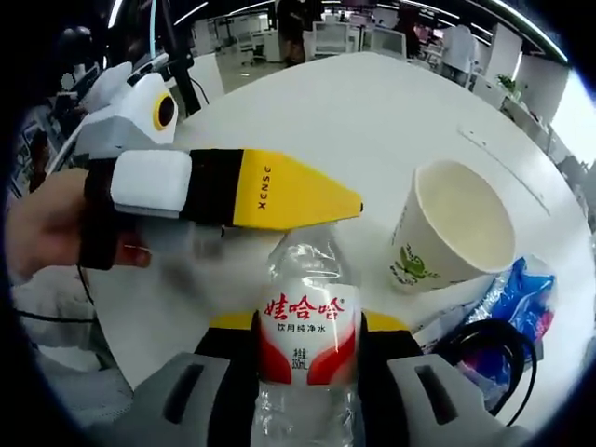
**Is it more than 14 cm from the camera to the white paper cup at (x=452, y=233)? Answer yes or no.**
no

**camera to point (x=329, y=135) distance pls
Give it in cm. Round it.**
Around 22 cm.

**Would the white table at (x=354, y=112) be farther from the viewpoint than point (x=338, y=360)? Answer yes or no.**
yes

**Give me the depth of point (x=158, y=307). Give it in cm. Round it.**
It's about 12 cm away.

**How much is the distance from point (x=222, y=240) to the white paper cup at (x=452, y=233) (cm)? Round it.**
About 17 cm.

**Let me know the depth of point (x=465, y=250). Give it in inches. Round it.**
I'd say 4 in.

